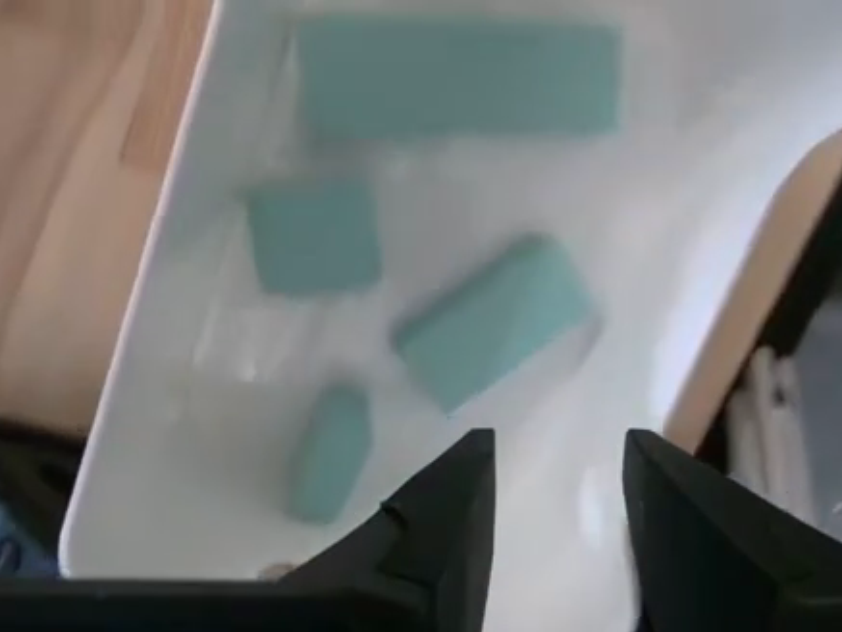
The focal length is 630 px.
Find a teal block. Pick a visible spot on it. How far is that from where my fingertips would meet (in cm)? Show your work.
Where the fingertips would meet: at (570, 461), depth ~ 11.0 cm
Teal block: at (413, 78), depth ~ 18.5 cm
Ahead = object depth - fingertip depth = 18.5 - 11.0 = 7.5 cm
Right of the fingertips ~ -4.0 cm
Down from the fingertips ~ -10.1 cm
Distance = sqrt(ahead**2 + right**2 + down**2) = sqrt(7.5**2 + (-4.0)**2 + (-10.1)**2) = 13.2 cm
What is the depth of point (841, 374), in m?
0.27
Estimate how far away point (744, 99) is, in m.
0.20
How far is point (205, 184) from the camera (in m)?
0.18
